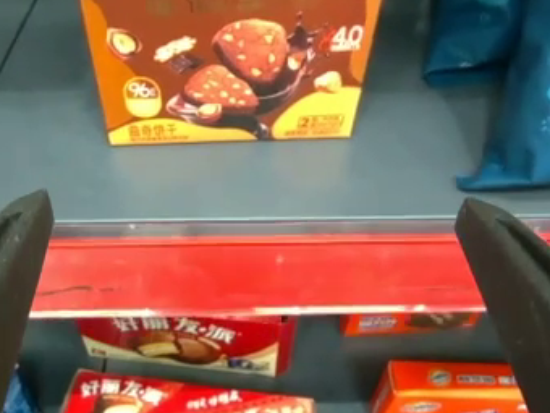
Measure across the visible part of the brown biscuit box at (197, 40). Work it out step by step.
True size ≈ 12.8 cm
Opposite edges: (88, 40), (372, 40)
Apparent size = 372 - 88 = 284 px
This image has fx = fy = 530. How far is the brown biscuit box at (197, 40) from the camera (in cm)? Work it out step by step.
Distance from the camera = focal length × true size / apparent size = 530 × 12.8 / 284 = 23.9 cm
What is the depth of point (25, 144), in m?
0.292
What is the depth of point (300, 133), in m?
0.280
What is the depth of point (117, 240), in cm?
24.9
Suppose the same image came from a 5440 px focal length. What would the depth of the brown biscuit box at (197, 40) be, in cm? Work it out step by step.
Distance from the camera = focal length × true size / apparent size = 5440 × 12.8 / 284 = 245.2 cm
